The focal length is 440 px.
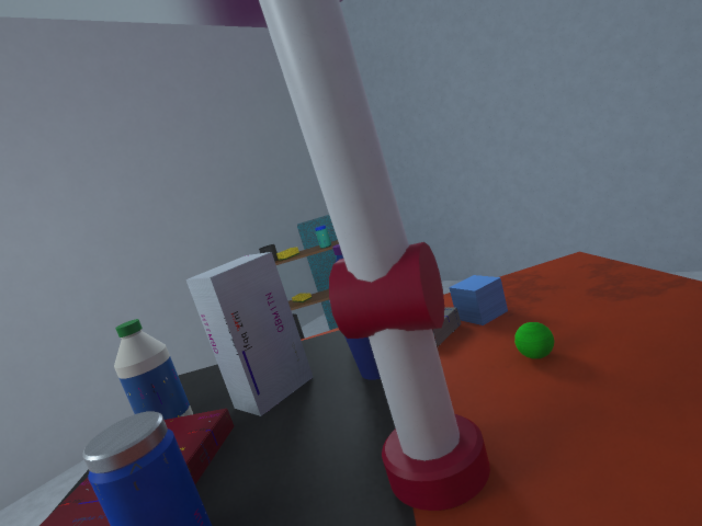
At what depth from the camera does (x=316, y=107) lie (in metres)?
0.285

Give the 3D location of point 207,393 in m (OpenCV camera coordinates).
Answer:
(-0.224, 0.205, 0.687)

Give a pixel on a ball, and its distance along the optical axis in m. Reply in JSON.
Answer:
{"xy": [534, 340], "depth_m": 0.494}

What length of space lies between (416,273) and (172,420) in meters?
0.430

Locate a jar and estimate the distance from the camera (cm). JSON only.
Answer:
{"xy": [143, 475], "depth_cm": 32.6}

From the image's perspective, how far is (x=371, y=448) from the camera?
440 mm

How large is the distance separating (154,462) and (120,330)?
0.297 m

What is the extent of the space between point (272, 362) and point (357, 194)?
35.6cm

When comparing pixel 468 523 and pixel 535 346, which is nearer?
pixel 468 523

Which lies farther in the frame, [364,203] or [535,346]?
[535,346]

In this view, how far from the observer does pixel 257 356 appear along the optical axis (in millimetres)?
569

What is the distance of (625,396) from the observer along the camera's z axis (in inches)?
16.07

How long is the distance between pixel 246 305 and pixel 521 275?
19.94 inches

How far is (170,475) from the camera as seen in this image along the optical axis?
34.2 cm

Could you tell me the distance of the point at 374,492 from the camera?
1.248 feet

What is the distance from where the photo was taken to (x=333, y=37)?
276 mm

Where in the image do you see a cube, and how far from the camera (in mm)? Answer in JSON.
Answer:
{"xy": [478, 299], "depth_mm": 636}

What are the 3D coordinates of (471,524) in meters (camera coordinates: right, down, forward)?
(0.088, 0.192, 0.322)

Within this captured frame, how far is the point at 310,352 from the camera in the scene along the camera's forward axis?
732mm

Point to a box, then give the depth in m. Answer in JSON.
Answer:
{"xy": [251, 331], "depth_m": 0.566}

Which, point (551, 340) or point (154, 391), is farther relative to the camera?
point (154, 391)
